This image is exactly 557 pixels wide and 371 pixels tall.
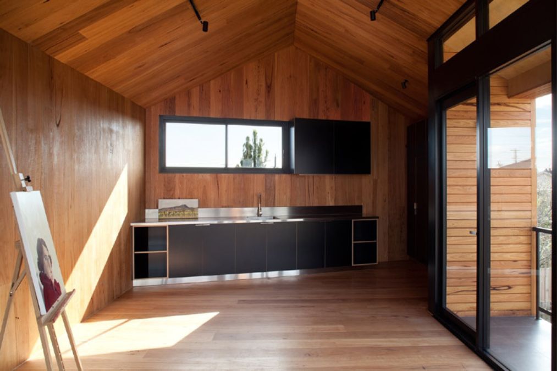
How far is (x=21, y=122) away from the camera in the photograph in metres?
2.37

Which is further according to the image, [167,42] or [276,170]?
[276,170]

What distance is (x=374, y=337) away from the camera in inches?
111

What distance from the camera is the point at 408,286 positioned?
13.9 feet

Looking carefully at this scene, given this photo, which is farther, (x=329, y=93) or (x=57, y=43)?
(x=329, y=93)

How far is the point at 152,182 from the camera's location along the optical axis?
15.7 ft

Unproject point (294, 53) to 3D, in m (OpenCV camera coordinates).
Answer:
(0.24, -2.00, 5.30)

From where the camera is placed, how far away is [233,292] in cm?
404

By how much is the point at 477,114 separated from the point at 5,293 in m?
3.42

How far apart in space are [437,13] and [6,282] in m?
3.76

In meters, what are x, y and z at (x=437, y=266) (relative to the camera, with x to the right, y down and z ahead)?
(1.47, 0.75, 3.22)

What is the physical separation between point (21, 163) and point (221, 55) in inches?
104

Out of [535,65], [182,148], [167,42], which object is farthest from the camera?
[182,148]

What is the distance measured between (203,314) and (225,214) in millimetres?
1797

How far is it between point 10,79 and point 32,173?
2.09ft

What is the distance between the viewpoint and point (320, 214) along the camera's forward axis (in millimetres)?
5348

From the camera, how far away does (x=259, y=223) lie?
461cm

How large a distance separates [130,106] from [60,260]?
2097 millimetres

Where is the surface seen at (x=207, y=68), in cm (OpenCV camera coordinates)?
(-92, -150, 448)

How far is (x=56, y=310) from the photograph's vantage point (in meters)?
1.76

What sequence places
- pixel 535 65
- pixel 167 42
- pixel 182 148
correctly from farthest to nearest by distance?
pixel 182 148
pixel 167 42
pixel 535 65

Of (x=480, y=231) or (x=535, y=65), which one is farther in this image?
(x=480, y=231)

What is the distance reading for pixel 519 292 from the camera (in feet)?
7.23
